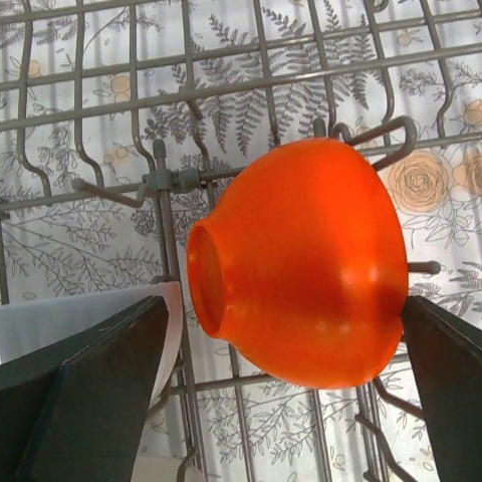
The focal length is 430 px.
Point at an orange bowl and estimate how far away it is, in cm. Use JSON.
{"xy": [298, 276], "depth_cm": 14.6}
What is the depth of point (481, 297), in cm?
26.0
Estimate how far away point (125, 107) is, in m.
0.25
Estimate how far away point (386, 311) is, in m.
0.15
